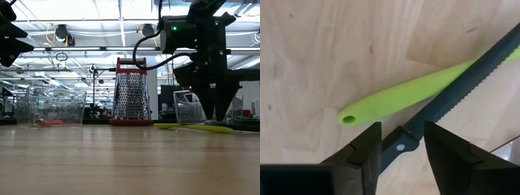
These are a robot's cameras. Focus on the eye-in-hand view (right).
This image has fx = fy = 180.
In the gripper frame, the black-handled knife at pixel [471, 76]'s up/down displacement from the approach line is three centimetres up.
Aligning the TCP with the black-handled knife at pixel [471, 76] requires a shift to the right.
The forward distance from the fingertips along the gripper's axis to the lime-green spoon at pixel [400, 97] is one centimetre.
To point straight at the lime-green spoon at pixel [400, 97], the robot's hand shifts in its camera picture up.
